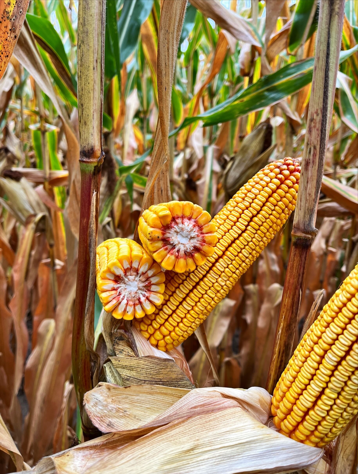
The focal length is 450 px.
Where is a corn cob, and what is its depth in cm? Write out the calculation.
Position in the image: (227, 254)
Edge pixels: (154, 344), (297, 160)
Span in the image = √((297 − 154)² + (344 − 160)²) = 233 px
Real span ≈ 20.1 cm
Depth = focal length × real span / span in the image = 450 × 20.1 / 233 = 38.8 cm
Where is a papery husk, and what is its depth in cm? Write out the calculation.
Position in the image: (128, 405)
Edge pixels: (86, 411), (189, 391)
Span in the image = √((189 − 86)² + (411 − 391)²) = 105 px
Real span ≈ 8.0 cm
Depth = focal length × real span / span in the image = 450 × 8.0 / 105 = 34.3 cm
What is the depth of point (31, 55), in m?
0.480
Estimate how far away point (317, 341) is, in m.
0.332
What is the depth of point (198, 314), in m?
0.386
